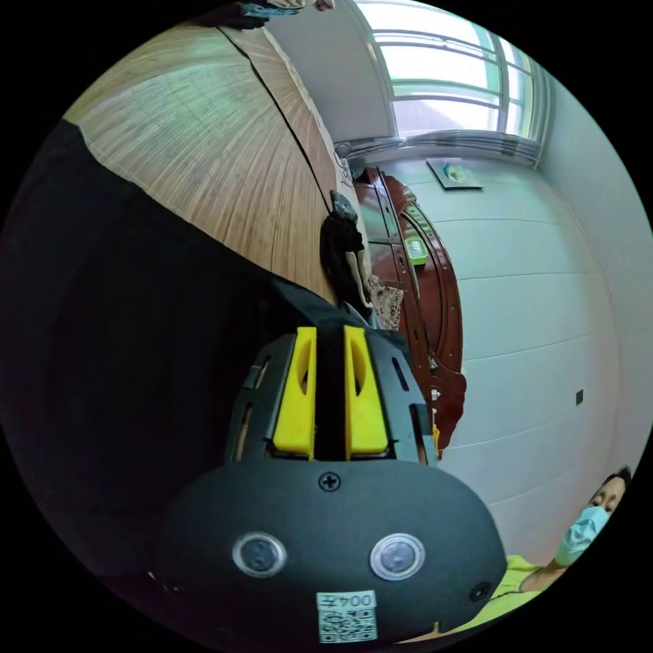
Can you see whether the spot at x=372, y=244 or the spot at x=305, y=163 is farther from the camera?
the spot at x=372, y=244
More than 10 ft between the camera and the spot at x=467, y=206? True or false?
false
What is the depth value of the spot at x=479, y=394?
~4.2 ft
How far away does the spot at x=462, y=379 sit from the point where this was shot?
~4.0 ft
